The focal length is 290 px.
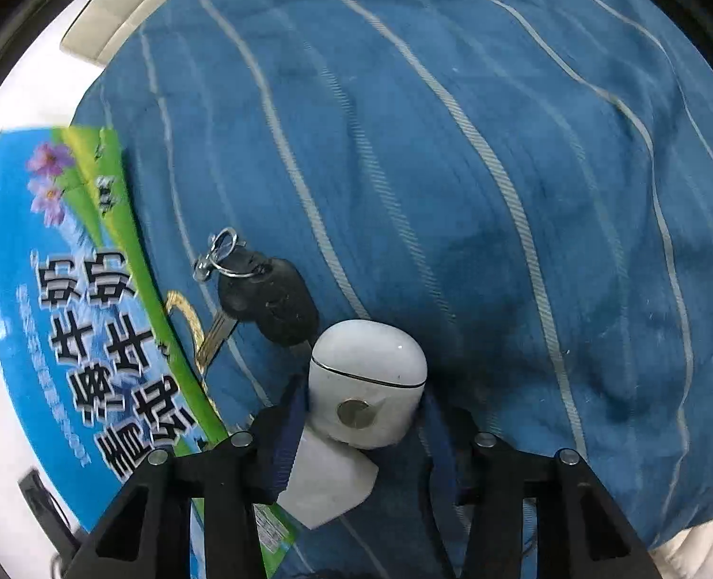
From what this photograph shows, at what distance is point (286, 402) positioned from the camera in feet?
0.312

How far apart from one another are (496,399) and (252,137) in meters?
0.153

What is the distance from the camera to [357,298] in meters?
0.110

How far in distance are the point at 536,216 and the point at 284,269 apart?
0.096m

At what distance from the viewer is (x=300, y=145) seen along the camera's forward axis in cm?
10.9

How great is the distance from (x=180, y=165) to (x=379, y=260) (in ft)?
0.411

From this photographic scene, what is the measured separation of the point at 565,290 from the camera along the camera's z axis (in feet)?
0.273

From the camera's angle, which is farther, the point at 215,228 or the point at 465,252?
the point at 215,228

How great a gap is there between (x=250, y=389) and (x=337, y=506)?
0.072 metres

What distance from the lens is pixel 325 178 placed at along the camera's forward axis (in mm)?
107

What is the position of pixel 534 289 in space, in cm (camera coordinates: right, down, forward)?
(6.1, -0.1, 8.8)

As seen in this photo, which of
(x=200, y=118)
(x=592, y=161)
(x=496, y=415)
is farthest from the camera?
(x=200, y=118)

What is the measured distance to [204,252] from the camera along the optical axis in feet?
0.432

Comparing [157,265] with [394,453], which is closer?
[394,453]

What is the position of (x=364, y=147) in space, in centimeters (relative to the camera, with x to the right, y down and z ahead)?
(0.3, -5.4, 10.1)

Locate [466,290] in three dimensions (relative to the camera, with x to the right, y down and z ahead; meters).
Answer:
(0.038, 0.000, 0.096)

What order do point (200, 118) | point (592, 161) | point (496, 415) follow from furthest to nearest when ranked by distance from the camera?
point (200, 118) > point (496, 415) > point (592, 161)

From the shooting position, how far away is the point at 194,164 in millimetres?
129

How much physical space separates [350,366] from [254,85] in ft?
0.451

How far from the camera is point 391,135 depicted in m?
0.097

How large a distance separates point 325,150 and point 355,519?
0.187 meters

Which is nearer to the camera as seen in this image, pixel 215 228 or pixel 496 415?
pixel 496 415

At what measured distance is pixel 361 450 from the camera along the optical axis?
12.2 centimetres
